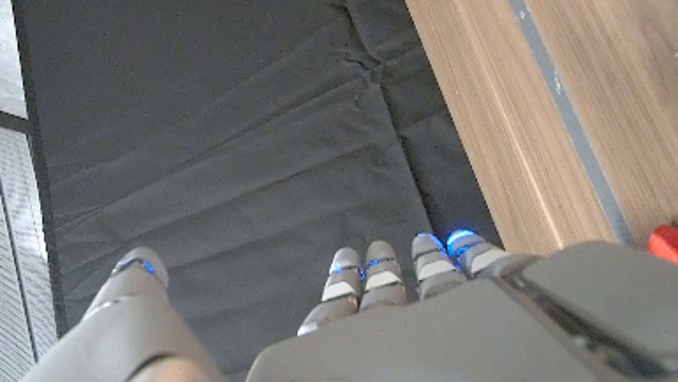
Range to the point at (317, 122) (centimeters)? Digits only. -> 69.0
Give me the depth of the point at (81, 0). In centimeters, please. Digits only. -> 85.8
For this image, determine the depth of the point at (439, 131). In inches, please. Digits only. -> 25.3
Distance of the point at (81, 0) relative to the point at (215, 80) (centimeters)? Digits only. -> 44.6
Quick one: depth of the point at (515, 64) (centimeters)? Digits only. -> 33.4
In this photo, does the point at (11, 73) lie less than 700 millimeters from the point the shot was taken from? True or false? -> False.
